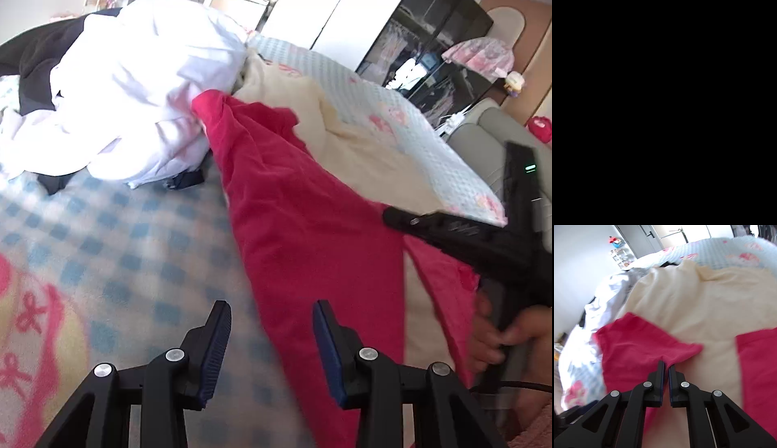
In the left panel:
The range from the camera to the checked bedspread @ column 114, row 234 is 14.8 cm.
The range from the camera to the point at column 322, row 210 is 18.6 cm.
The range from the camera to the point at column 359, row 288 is 17.1 cm.
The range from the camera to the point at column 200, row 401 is 5.8 cm.
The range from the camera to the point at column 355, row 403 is 5.9 cm.
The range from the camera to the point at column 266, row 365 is 14.0 cm.
